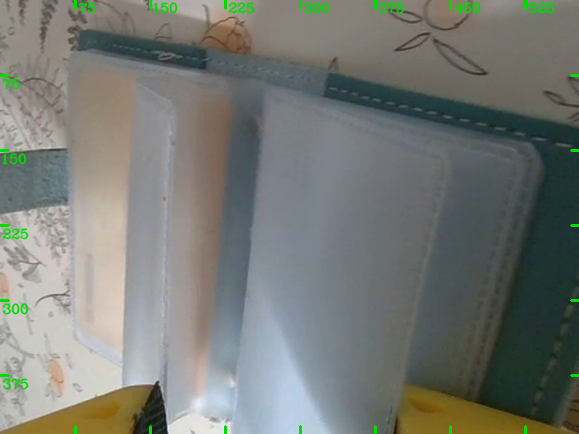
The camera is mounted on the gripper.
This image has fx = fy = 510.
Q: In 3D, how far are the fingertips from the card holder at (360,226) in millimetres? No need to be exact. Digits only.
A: 38
